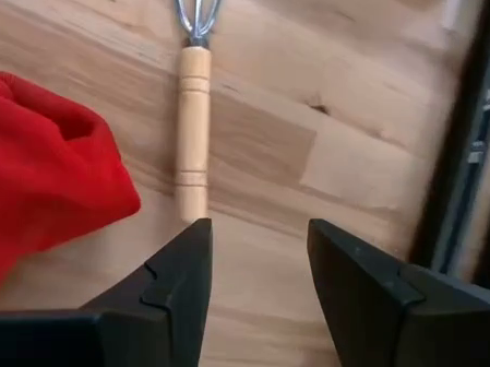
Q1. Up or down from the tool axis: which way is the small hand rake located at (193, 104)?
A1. up

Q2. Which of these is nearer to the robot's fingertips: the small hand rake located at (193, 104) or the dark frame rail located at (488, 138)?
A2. the small hand rake

